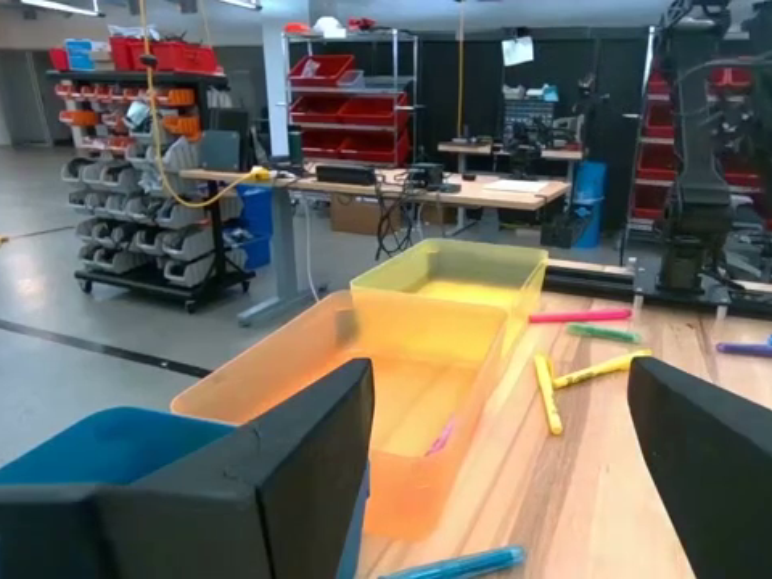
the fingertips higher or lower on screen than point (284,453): higher
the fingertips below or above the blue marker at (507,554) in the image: above
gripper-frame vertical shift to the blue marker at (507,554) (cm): 19.0 down
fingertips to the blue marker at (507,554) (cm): 23.5
